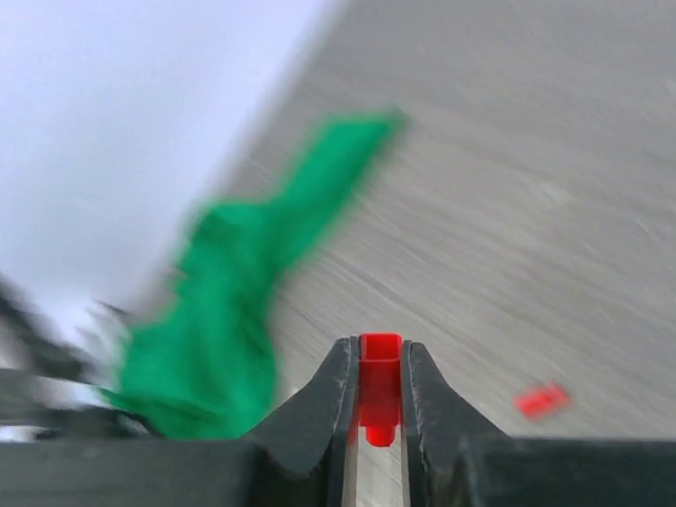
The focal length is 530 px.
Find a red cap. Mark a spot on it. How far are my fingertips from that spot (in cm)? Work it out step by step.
Where the fingertips would meet: pixel (379, 353), depth ~ 14.9 cm
Red cap: pixel (379, 393), depth ~ 13.2 cm
Forward = object depth - fingertip depth = 13.2 - 14.9 = -1.7 cm
Right of the fingertips ~ 0.0 cm
Down from the fingertips ~ 0.8 cm
Straight-line distance = sqrt(forward**2 + right**2 + down**2) = sqrt((-1.7)**2 + 0.0**2 + 0.8**2) = 1.9 cm
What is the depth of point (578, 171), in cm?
44.9
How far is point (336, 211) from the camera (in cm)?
57.0
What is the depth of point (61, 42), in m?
0.570
